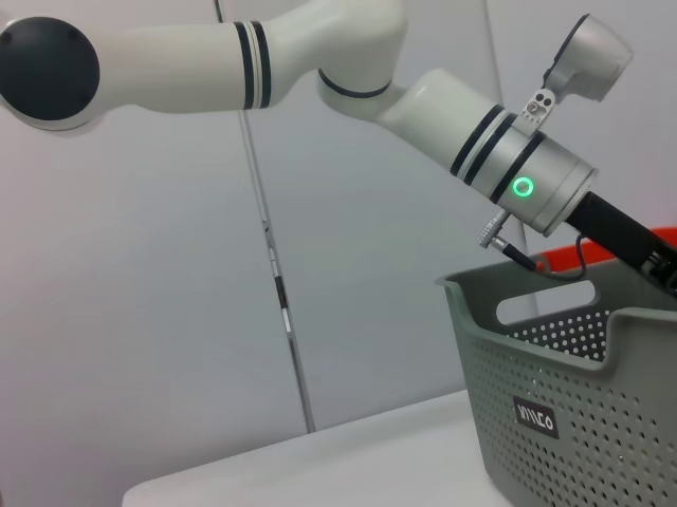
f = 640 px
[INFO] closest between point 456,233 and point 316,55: Point 316,55
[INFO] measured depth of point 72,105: 17.3 inches
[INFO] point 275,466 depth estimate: 31.3 inches
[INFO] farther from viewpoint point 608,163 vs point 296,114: Point 296,114
